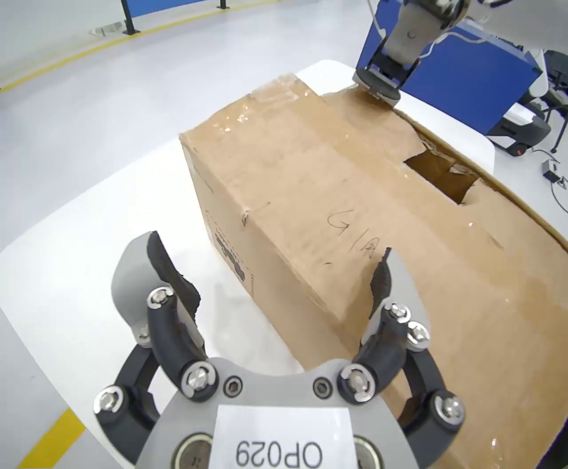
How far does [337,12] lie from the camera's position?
306.9 cm

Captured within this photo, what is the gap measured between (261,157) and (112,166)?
4.626 ft

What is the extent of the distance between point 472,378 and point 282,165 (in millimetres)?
166

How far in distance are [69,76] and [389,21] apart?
2298 millimetres

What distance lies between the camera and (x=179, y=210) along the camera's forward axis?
32.6 cm

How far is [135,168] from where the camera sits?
35.3cm

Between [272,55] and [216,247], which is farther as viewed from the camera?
[272,55]

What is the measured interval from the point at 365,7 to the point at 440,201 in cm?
552.6

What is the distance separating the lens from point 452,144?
53.6 cm

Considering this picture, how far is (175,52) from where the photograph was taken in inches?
73.45

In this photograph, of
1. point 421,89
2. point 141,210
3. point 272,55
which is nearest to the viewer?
point 141,210

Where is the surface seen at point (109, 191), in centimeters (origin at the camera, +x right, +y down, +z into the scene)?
(-26.2, -7.4, 32.6)

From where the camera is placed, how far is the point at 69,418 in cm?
64.8

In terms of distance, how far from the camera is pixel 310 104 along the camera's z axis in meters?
0.19

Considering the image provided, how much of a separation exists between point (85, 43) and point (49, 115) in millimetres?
1188

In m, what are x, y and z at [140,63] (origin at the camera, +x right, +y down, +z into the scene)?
(-1.158, -1.501, 1.714)

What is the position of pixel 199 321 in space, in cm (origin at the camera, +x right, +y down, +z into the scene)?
(-9.2, 10.0, 25.3)

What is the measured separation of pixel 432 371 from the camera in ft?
0.25

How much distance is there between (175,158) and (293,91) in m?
0.27

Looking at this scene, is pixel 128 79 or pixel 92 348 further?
pixel 128 79

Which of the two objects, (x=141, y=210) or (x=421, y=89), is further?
(x=421, y=89)

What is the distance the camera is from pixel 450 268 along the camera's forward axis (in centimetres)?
12.5

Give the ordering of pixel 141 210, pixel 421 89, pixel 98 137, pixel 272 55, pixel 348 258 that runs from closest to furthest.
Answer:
1. pixel 348 258
2. pixel 141 210
3. pixel 421 89
4. pixel 98 137
5. pixel 272 55
